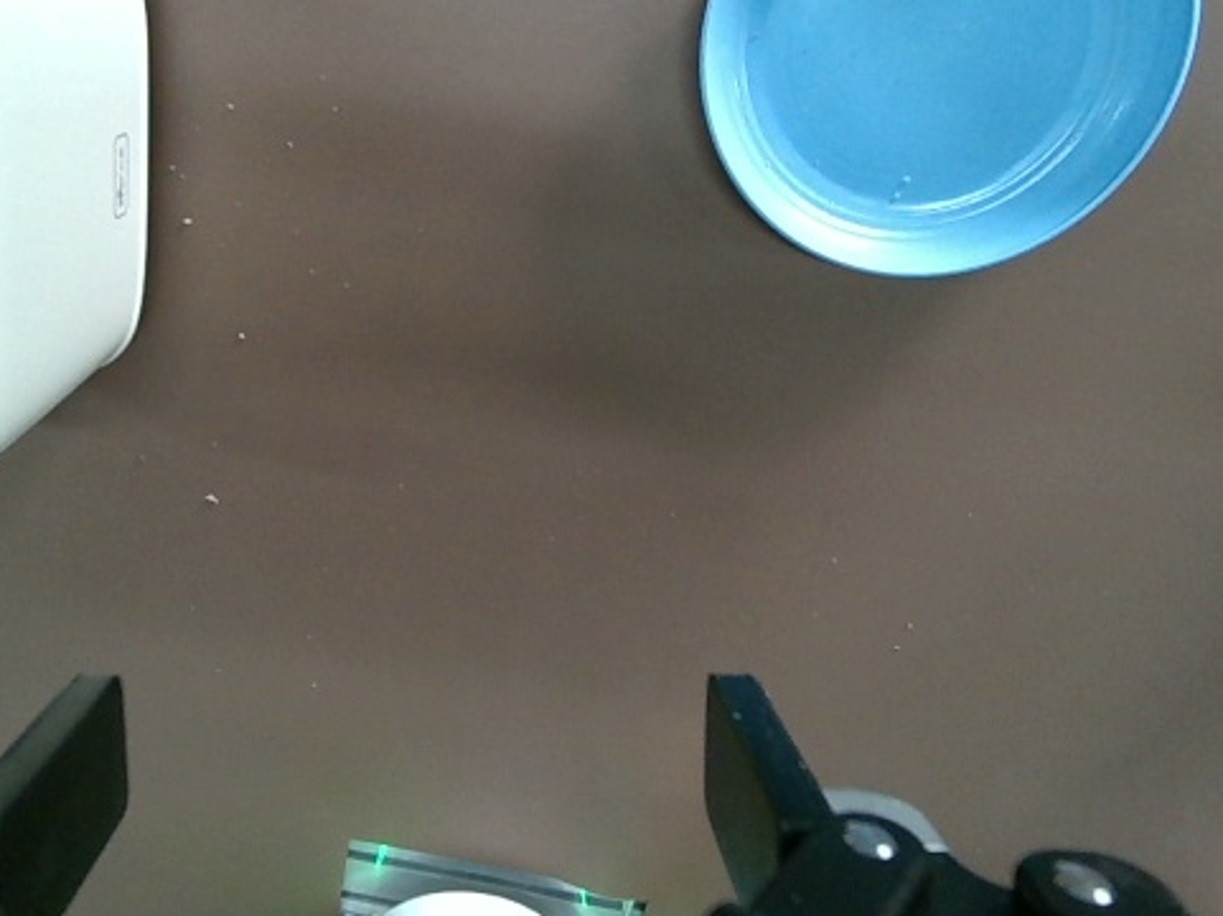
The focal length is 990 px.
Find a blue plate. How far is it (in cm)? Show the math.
Position in the image: (957, 8)
Edges: (705, 29), (1196, 29)
Span in pixels = 1196 − 705 = 491 px
True span ≈ 19.6 cm
Distance = focal length × true span ÷ span in pixels = 990 × 19.6 ÷ 491 = 39.5 cm
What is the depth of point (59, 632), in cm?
59.0
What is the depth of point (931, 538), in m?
0.52
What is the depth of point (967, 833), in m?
0.59
